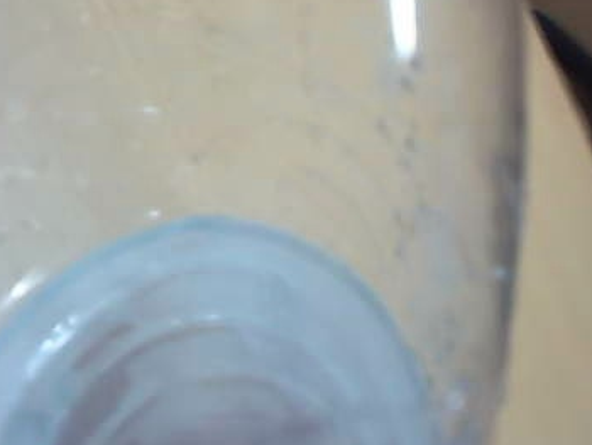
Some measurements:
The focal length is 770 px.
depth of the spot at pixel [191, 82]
13.2 inches

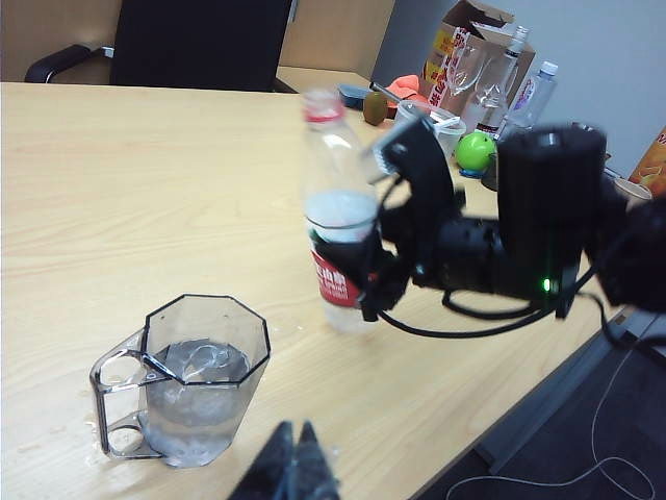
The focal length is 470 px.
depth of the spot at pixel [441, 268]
14.2 inches

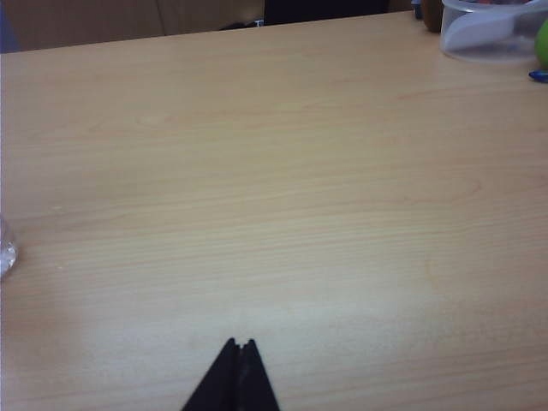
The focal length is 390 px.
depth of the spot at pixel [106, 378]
8.8 inches

